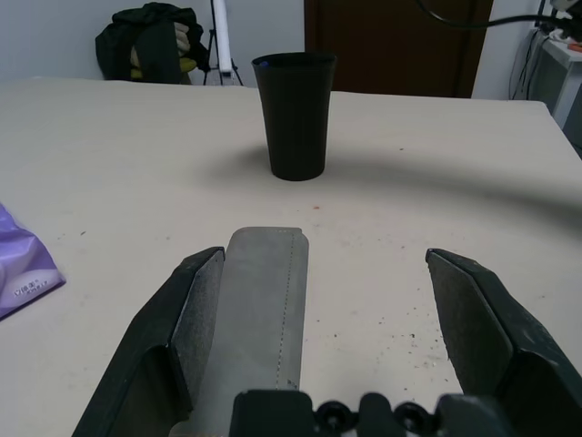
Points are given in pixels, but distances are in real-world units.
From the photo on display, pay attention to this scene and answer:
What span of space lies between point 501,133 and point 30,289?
52.6 cm

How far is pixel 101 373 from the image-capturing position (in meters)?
0.197

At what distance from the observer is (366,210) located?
1.061ft

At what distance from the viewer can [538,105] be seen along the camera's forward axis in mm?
548

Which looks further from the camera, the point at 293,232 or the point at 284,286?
the point at 293,232

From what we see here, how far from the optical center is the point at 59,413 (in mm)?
179

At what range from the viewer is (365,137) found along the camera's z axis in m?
0.470

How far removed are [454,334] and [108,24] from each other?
1956 millimetres

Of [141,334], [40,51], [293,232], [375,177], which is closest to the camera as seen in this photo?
[141,334]

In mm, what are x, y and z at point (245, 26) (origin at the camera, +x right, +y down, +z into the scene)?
(-297, -1178, 2150)

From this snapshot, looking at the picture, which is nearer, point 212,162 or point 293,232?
point 293,232

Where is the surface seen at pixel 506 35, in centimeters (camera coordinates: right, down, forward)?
(103.0, -89.6, 171.5)

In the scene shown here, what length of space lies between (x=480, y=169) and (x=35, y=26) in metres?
1.663

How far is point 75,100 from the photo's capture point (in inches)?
28.59

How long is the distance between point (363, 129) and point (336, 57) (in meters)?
0.169

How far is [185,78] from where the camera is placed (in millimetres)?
1743

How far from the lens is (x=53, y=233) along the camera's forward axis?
1.040ft

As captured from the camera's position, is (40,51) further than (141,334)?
Yes

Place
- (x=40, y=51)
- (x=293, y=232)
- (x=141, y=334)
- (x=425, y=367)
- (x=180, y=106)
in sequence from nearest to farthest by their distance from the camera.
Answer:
(x=141, y=334)
(x=425, y=367)
(x=293, y=232)
(x=180, y=106)
(x=40, y=51)

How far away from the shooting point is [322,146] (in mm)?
368

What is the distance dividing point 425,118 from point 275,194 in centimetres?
29.6

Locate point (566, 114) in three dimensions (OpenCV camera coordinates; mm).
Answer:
(908, -354, 1179)

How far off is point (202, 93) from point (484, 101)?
0.520 m
